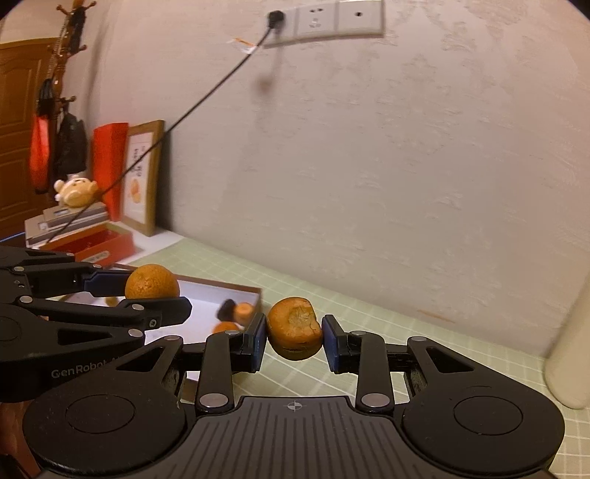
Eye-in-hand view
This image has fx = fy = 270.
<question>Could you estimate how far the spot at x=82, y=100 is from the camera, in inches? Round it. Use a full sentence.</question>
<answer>Measured from the camera, the spot at x=82, y=100 is 44 in away.</answer>
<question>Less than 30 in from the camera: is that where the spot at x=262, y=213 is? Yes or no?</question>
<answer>yes</answer>
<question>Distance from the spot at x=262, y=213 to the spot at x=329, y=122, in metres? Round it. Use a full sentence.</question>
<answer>The actual distance between the spot at x=329, y=122 and the spot at x=262, y=213 is close to 0.25 m.</answer>
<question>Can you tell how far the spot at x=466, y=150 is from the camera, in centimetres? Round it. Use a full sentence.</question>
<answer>In camera coordinates, the spot at x=466, y=150 has a depth of 35 cm.</answer>
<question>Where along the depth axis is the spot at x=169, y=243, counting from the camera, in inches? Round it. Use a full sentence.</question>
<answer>Measured from the camera, the spot at x=169, y=243 is 28 in away.</answer>
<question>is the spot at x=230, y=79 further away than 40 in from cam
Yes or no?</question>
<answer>no</answer>
